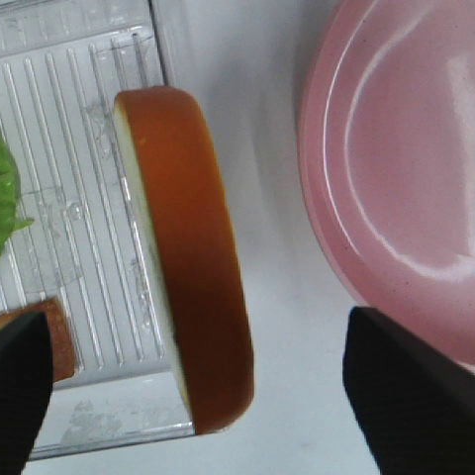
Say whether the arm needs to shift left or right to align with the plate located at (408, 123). right
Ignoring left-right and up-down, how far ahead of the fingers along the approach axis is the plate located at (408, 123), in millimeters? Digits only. 127
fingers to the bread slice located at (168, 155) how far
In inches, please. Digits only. 2
